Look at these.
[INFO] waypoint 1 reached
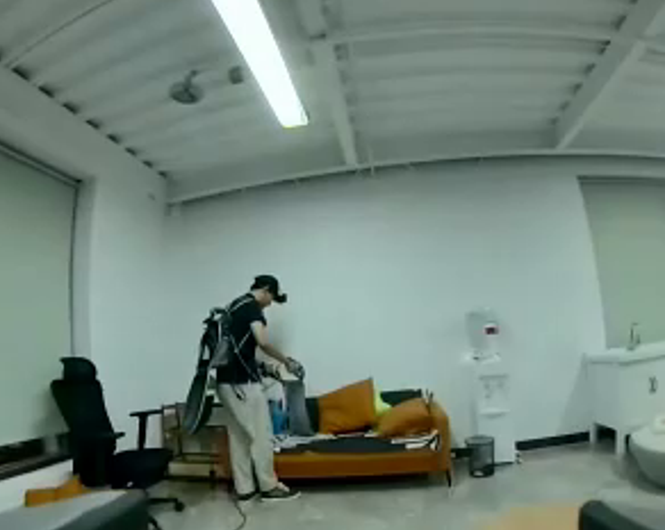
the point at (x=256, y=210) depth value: 3.39m
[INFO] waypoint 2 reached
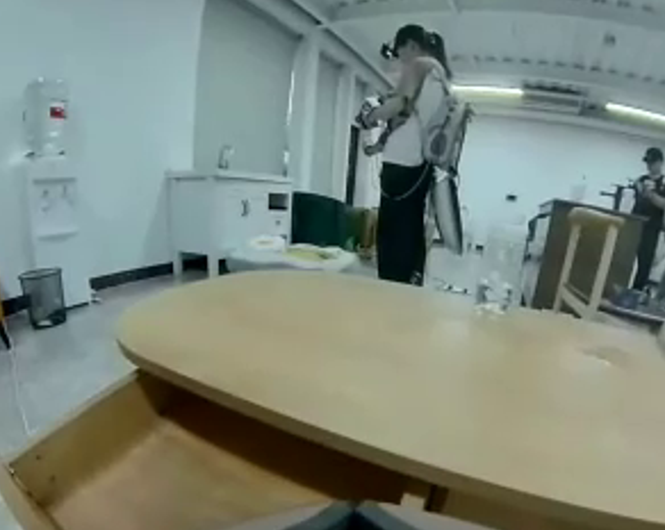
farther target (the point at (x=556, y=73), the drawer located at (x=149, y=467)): The point at (x=556, y=73)
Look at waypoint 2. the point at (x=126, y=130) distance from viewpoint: 2.22m
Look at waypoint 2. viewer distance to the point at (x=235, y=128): 3.37m
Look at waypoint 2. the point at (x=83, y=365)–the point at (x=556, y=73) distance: 5.75m
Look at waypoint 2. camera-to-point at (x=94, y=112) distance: 1.99m
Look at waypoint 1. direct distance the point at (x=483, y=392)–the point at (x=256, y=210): 2.64m
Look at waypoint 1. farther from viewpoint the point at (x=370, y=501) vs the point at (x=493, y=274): The point at (x=493, y=274)
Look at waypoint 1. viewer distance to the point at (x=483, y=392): 2.41m
